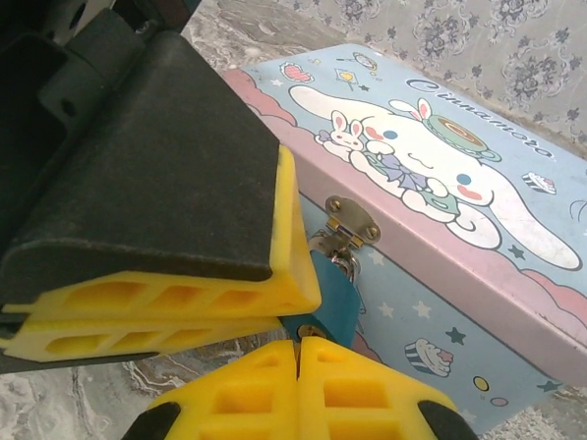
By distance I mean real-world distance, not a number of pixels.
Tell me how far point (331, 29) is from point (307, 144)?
399 mm

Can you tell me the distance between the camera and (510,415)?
131 mm

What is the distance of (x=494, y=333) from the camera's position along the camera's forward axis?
11.6 cm

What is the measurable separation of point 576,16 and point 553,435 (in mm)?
379

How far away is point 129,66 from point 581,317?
13.2cm

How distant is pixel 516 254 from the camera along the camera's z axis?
123 mm

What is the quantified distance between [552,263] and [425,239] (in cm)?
4.5

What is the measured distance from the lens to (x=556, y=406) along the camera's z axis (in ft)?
0.570

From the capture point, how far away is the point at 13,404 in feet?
0.416

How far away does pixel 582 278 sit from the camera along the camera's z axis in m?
0.122

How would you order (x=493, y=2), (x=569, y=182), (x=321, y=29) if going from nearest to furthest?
1. (x=569, y=182)
2. (x=493, y=2)
3. (x=321, y=29)

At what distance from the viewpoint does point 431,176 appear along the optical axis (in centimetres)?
14.4

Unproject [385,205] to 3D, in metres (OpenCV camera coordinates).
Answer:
(0.030, -0.005, 0.125)

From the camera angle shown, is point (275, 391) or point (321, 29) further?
point (321, 29)

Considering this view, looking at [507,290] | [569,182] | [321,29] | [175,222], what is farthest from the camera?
[321,29]

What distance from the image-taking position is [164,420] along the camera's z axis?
6.0 centimetres

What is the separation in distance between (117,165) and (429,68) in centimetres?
46.6

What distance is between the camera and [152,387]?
0.461 feet

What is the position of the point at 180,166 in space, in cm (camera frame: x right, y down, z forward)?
(-2.0, -0.9, 6.6)

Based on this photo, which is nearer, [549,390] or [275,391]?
[275,391]

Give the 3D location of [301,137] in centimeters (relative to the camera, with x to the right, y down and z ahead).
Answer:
(0.3, -3.1, 14.4)

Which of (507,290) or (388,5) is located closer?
(507,290)
